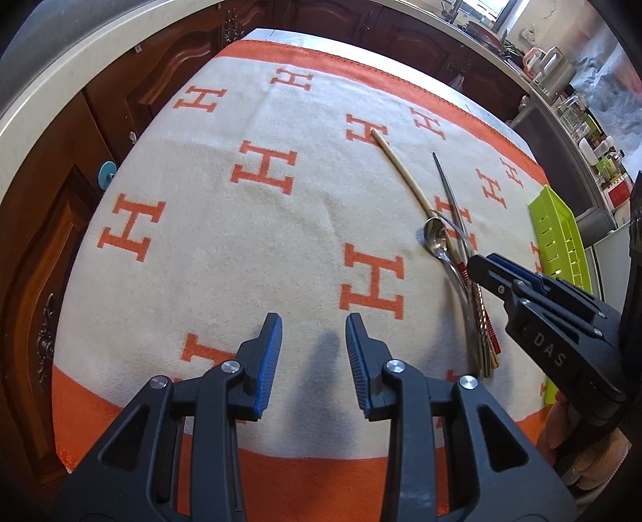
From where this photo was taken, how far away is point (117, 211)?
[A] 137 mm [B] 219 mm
A
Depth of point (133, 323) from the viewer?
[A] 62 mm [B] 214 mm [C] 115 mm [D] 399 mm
C
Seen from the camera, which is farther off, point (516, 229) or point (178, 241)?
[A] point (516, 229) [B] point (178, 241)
A
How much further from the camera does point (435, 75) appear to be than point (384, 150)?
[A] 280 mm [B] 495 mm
B
